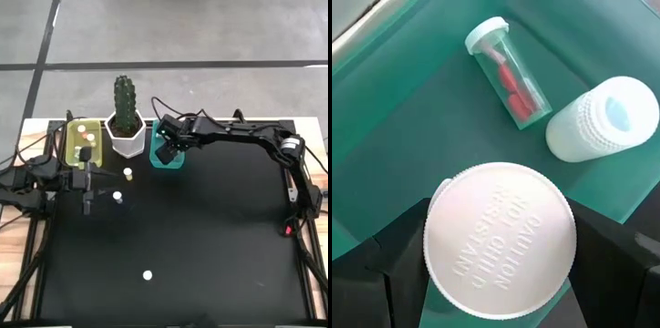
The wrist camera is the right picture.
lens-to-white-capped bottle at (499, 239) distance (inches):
3.3
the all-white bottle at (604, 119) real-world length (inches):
2.4
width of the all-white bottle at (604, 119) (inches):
1.2
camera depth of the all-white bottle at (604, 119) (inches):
5.0
